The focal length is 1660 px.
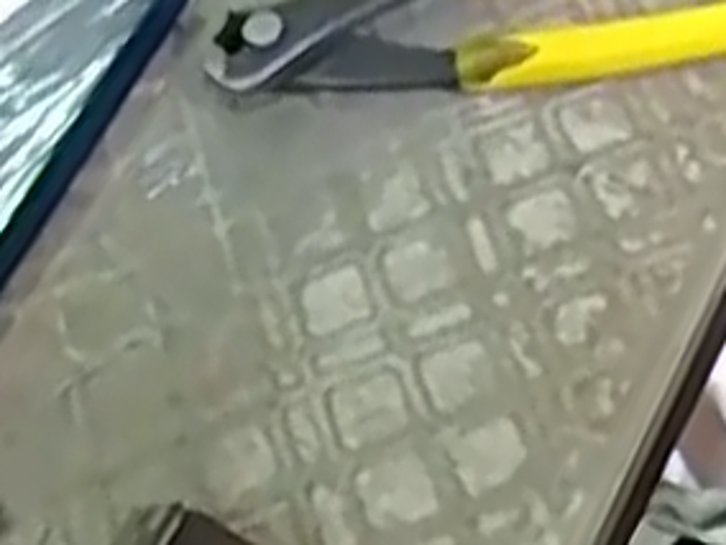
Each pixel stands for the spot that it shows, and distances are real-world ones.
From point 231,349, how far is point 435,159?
65 mm

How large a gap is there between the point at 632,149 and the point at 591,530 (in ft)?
0.305

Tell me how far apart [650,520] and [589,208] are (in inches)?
22.63

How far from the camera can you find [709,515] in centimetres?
90.4

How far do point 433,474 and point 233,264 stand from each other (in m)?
0.074

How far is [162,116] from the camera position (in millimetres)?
419

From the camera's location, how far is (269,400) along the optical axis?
36.8 centimetres

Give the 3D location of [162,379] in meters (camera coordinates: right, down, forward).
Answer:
(-0.044, 0.024, 0.379)

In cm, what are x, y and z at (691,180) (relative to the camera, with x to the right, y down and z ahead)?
(7.4, -2.1, 37.1)

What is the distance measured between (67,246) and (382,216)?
0.076 m

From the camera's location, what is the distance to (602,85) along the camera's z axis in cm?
39.0

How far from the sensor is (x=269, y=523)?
352 millimetres

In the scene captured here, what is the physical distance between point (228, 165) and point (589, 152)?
87 millimetres

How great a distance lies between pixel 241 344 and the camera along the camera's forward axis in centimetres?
37.8

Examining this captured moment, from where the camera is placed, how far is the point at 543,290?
36.7 centimetres

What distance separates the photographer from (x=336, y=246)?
0.385 meters

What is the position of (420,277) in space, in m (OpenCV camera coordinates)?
(0.013, 0.001, 0.375)

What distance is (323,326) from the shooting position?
0.375 m
